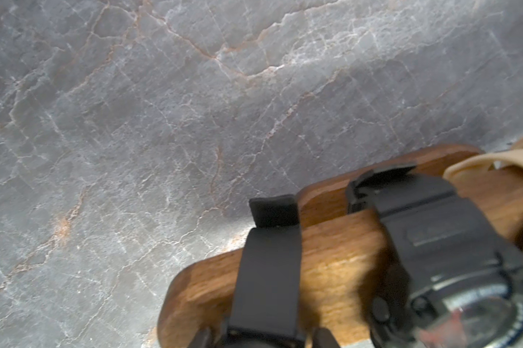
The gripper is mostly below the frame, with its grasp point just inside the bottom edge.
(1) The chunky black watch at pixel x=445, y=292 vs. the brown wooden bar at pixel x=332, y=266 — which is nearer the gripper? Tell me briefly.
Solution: Closer one's the brown wooden bar.
